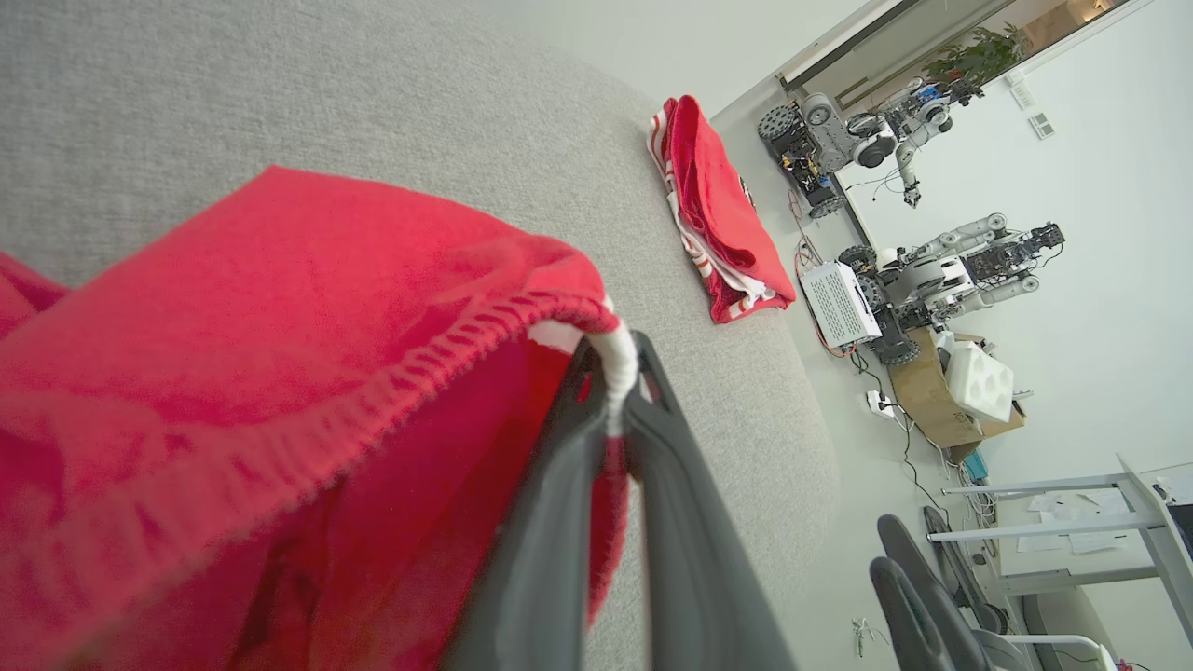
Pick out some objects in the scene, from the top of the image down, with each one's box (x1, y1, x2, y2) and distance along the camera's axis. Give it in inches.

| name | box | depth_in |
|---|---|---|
| green potted plant | [926, 23, 1030, 86] | 125.6 |
| wheeled robot | [758, 77, 982, 218] | 97.9 |
| wheeled robot | [838, 213, 1064, 365] | 86.8 |
| white perforated box | [801, 262, 881, 349] | 71.0 |
| cardboard box | [889, 328, 1025, 463] | 88.3 |
| white perforated box | [946, 341, 1013, 423] | 87.3 |
| white power strip | [866, 390, 895, 419] | 80.0 |

